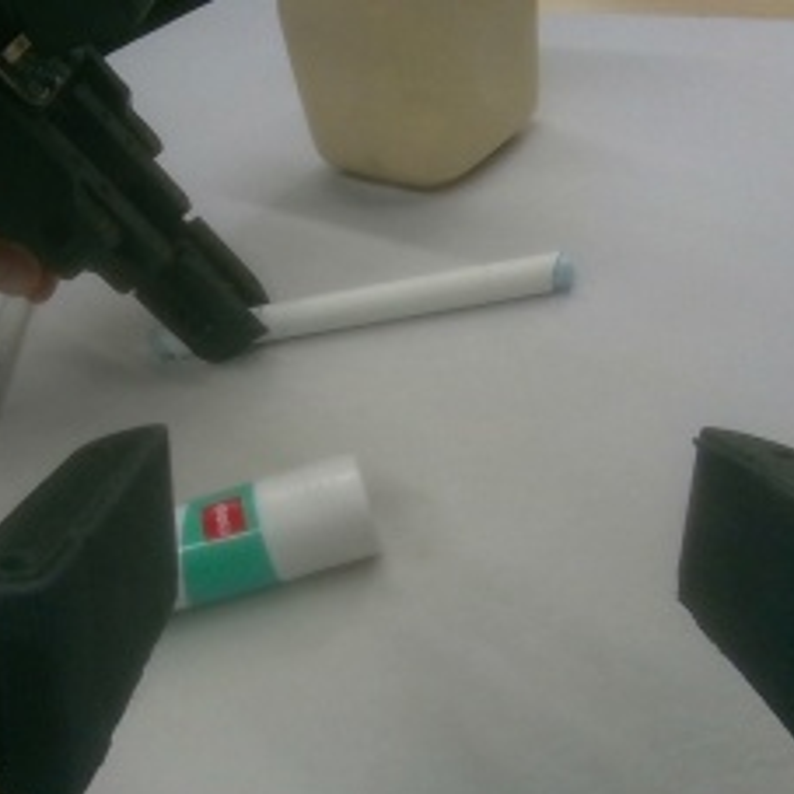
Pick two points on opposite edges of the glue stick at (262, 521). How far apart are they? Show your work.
Physical size ≈ 2.4 cm
Edges: (251, 485), (281, 582)
Size in the image = sqrt((281 - 251)^2 + (582 - 485)^2) = 102 px
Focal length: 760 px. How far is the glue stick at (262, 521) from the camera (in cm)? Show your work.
Depth = focal length * physical size / size in the image = 760 * 2.4 / 102 = 17.9 cm
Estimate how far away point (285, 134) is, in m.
0.395
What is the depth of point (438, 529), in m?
0.195
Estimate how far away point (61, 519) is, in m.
0.075
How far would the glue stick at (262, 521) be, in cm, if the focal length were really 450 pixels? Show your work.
Depth = focal length * physical size / size in the image = 450 * 2.4 / 102 = 10.6 cm
